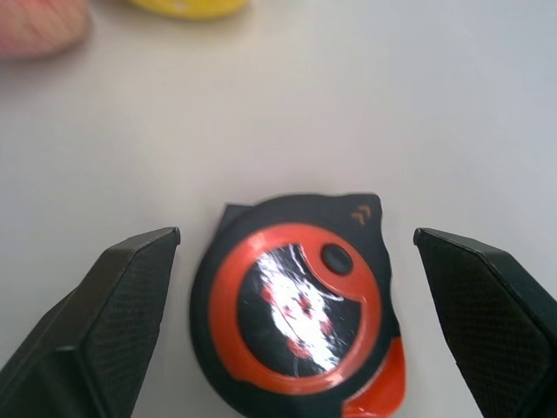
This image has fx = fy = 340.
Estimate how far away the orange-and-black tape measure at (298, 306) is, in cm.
9.3
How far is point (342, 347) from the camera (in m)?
0.088
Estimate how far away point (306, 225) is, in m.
0.098
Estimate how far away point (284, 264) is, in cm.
9.3
